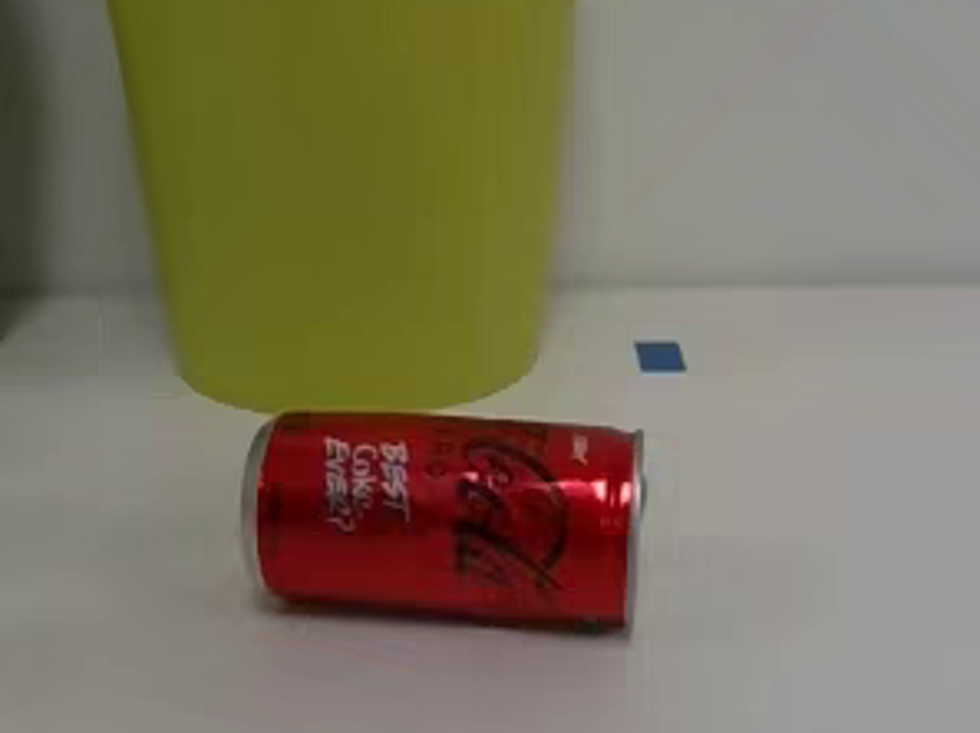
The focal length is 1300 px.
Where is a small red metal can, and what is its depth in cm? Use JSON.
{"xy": [450, 523], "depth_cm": 33.4}
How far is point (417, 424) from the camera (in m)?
0.355
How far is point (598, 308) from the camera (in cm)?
62.1
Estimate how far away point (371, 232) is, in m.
0.469
